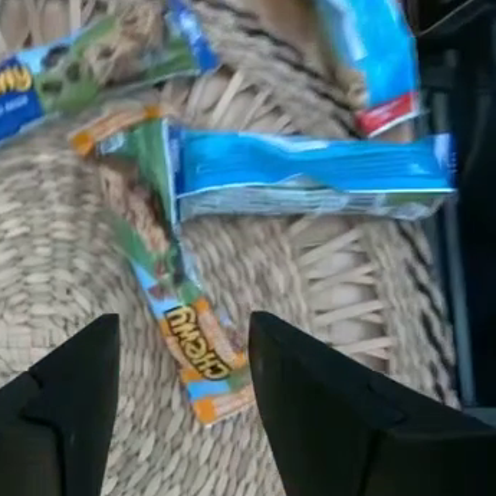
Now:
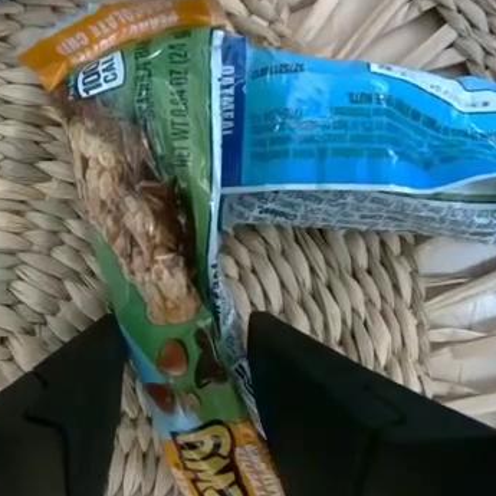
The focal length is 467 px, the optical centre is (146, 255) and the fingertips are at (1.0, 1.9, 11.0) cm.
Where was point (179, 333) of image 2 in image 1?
[162, 257]
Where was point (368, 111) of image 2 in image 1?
[241, 151]
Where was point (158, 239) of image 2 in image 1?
[147, 212]
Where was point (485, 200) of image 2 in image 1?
[304, 189]
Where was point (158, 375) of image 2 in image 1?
[153, 280]
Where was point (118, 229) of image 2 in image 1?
[126, 210]
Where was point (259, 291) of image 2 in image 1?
[206, 255]
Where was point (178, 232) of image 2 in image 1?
[158, 212]
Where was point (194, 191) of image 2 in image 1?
[164, 193]
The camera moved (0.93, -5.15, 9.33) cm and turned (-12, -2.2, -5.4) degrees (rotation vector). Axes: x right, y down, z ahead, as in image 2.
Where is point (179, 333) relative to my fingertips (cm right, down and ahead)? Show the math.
In image 1: (162, 257)
Lens distortion: small
Without the rotation = (162, 257) rotated by (12, 2.2, 5.4) degrees = (185, 160)
Shift in y = 160 - 333 = -173 px
Pixels from centre = 160 - 255 = -95 px
Depth = (focal length × move down - pixels from centre × move ahead) / shift = (467 × (-5.15) - (-95) × 9.33) / (-173) = (-2405.05 - (-886.35)) / (-173) = -1518.7 / (-173) = 8.8 cm
Right of the camera = (x - centre x) × depth / focal length = (179 - 146) × 8.8 / 467 = 0.6 cm
Down from the camera = (y - centre y) × depth / focal length = (333 - 255) × 8.8 / 467 = 1.5 cm
Offset = (right, down, depth) - fingertips = (0.6, 1.5, 8.8) - (1.0, 1.9, 11.0) = (-0.4, -0.4, -2.2) cm
Would the fingertips close on that exact spot? maybe
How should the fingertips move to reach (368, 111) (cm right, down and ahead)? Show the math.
In image 1: (241, 151)
Lens distortion: small
Without the rotation = (241, 151) rotated by (12, 2.2, 5.4) degrees = (282, 52)
Shift in x = 282 - 368 = -86 px
Pixels from centre = 282 - 146 = 136 px
Depth = (focal length × move right - pixels from centre × move ahead) / shift = (467 × 0.93 - 136 × 9.33) / (-86) = (434.31 - 1268.88) / (-86) = -834.57 / (-86) = 9.7 cm
Right of the camera = (x - centre x) × depth / focal length = (368 - 146) × 9.7 / 467 = 4.6 cm
Down from the camera = (y - centre y) × depth / focal length = (111 - 255) × 9.7 / 467 = -3.0 cm
Offset = (right, down, depth) - fingertips = (4.6, -3.0, 9.7) - (1.0, 1.9, 11.0) = (3.6, -4.9, -1.3) cm
Would the fingertips close on that exact spot? no
